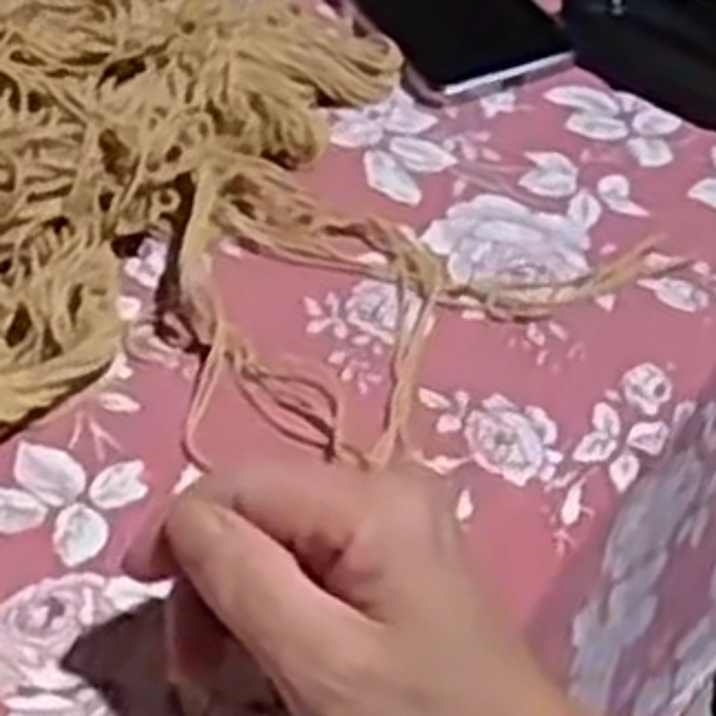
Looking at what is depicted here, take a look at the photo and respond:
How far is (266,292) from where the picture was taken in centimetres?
57.7

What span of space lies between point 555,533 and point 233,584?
14.1cm

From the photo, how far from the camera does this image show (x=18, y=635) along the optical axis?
1.565 feet

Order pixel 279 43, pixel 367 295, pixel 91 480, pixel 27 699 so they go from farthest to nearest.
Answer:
pixel 279 43, pixel 367 295, pixel 91 480, pixel 27 699

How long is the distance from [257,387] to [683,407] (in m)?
0.15

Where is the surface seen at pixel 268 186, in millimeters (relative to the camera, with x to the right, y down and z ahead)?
(-35, -68, 608)

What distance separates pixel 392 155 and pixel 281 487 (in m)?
0.26

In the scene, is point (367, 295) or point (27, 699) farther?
point (367, 295)

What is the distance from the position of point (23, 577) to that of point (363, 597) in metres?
0.14

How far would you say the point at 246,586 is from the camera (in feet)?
1.30

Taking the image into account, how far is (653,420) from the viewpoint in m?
0.53

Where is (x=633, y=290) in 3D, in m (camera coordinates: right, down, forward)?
(0.103, -0.025, 0.574)

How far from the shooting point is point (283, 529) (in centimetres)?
40.7

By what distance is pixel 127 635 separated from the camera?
1.549ft

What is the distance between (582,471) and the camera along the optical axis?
513mm

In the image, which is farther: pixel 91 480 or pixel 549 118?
pixel 549 118

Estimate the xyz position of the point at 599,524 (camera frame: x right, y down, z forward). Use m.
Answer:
(0.080, 0.055, 0.511)

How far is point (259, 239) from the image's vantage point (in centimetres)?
59.5

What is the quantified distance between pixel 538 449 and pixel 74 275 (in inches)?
6.81

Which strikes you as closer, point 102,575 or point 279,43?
point 102,575

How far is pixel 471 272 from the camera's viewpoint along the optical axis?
583mm

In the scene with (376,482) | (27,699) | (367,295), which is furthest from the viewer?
(367,295)

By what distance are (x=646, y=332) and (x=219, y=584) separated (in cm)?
21.9
